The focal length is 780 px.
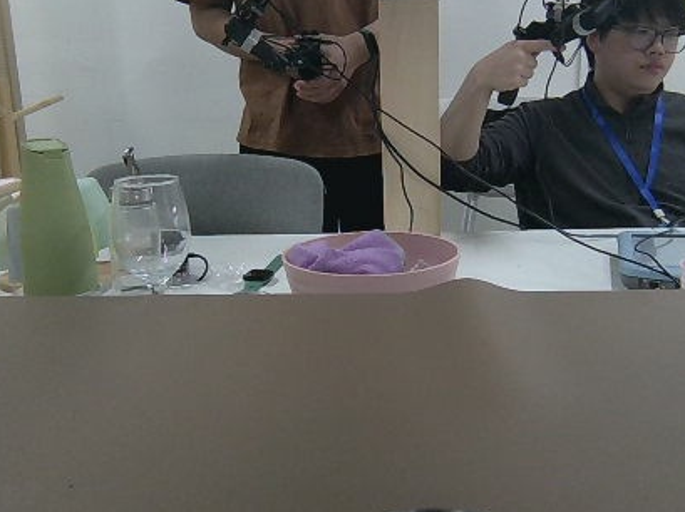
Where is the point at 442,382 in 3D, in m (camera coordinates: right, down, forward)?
(0.065, 0.082, 0.500)

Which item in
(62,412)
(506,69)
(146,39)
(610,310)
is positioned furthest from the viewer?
(146,39)

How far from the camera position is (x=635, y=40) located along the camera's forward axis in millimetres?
1396

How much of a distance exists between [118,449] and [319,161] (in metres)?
1.243

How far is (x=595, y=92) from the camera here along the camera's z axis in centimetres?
152.1

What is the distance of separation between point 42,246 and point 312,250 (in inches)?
10.36

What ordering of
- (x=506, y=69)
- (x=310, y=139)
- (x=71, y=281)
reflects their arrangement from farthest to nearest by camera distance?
(x=310, y=139) > (x=506, y=69) > (x=71, y=281)

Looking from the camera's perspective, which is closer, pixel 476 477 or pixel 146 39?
pixel 476 477

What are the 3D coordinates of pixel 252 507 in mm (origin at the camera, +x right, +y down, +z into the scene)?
(-43, 119, 372)

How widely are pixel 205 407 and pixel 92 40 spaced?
7.480 feet

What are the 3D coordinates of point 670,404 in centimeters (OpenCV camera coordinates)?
(19.5, 8.8, 45.3)

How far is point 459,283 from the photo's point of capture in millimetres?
671

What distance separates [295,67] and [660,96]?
0.714 meters

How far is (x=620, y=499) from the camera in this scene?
1.190 feet

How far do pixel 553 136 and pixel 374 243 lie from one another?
81.6 centimetres

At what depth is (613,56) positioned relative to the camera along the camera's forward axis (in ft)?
4.714

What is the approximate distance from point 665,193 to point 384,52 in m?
0.642

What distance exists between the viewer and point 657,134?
1.479 m

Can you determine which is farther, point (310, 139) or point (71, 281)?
point (310, 139)

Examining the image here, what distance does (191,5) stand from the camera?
1.651m

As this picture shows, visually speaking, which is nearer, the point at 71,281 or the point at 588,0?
the point at 71,281

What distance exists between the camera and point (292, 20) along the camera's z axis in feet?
5.147

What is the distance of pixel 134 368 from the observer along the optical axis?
546 millimetres
